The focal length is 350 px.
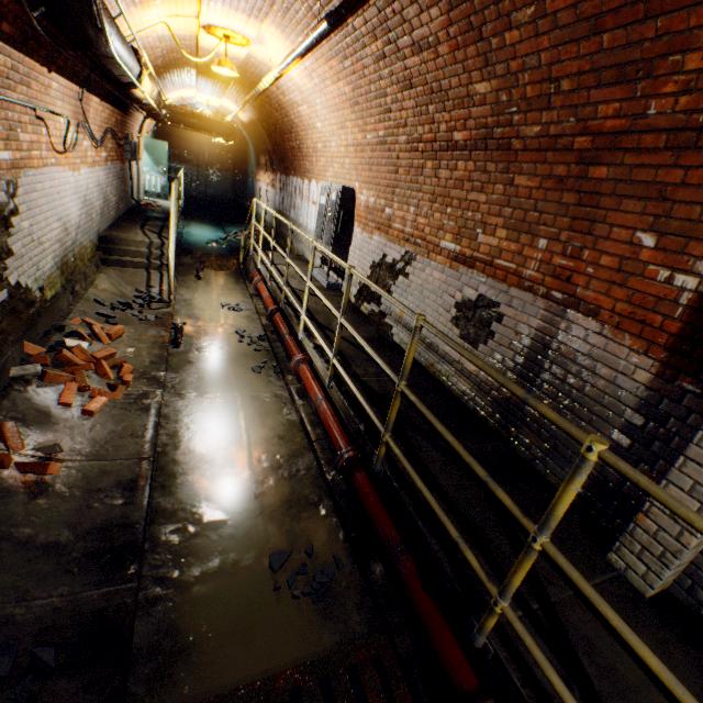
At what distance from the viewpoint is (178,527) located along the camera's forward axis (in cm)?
304

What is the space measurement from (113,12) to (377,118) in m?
3.69

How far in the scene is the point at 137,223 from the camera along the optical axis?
927cm

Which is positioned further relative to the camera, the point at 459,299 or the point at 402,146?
the point at 402,146

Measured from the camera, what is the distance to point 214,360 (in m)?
5.67

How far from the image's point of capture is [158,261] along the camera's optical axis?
303 inches

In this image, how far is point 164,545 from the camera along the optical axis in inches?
113

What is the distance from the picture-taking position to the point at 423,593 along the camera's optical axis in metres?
2.40

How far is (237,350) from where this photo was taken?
6.12m

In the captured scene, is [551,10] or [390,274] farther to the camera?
[390,274]

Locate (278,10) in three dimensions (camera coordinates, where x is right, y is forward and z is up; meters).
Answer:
(-0.97, 4.68, 4.54)

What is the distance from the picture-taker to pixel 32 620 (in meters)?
2.15

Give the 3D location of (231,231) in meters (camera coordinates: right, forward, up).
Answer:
(-5.42, 15.85, 5.42)

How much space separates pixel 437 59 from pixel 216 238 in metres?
12.8

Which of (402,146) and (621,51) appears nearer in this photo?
(621,51)

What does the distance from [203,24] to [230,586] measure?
7612 mm

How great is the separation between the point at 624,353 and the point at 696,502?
3.19 ft

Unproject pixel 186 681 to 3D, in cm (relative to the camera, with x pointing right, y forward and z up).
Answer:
(-102, 216, -203)

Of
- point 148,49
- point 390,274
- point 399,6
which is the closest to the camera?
point 399,6

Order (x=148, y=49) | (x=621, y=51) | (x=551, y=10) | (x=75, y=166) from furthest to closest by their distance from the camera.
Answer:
(x=148, y=49), (x=75, y=166), (x=551, y=10), (x=621, y=51)

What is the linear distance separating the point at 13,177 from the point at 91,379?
2.32 meters

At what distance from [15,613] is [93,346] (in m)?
3.50

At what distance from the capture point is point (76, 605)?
2.28m
